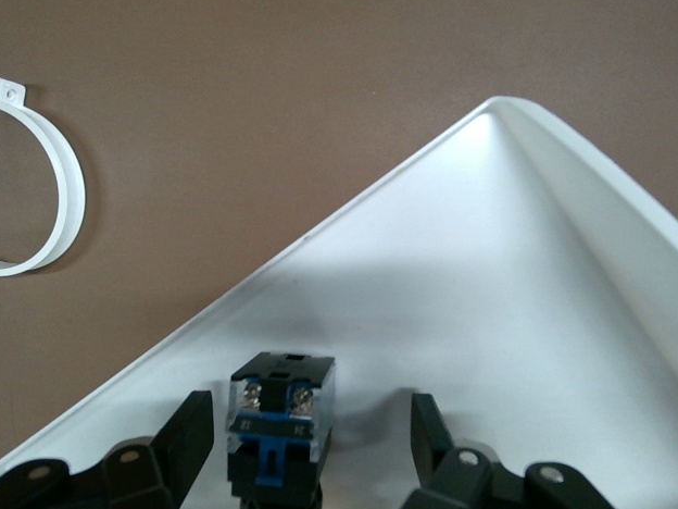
**Question:** The point at x=381, y=92 or the point at x=523, y=438, which one's closer?
**Answer:** the point at x=523, y=438

**Question:** What is the depth value of the point at x=582, y=326?
**Answer:** 167 millimeters

**Question:** Need to know how much deeper the point at x=10, y=385 is than the point at x=605, y=44.
**Answer:** 110 millimeters

**Question:** Compute the depth of the point at x=93, y=200 in camera coordinates.
**Answer:** 394 millimeters

**Question:** Camera distance of the point at x=93, y=171?
**Answer:** 390 millimeters

**Question:** Give me the direct distance from the point at x=381, y=92 to the point at x=582, y=326.
**Answer:** 252 millimeters

**Question:** What's the 3D distance the point at x=10, y=385 to the point at x=93, y=200?
**Answer:** 219 millimeters

